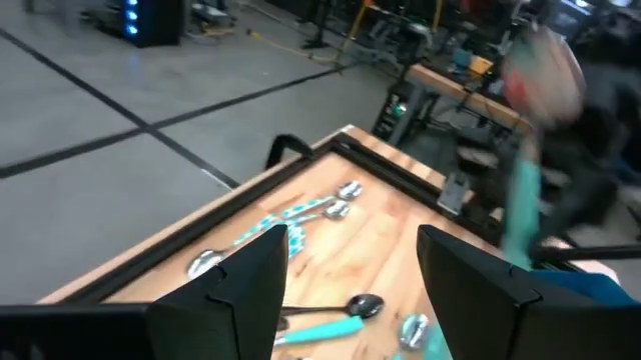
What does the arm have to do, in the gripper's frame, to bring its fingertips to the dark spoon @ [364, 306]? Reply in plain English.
You'd move 4.6 cm to the right, 26.4 cm down and 27.4 cm forward.
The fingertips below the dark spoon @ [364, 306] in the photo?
No.
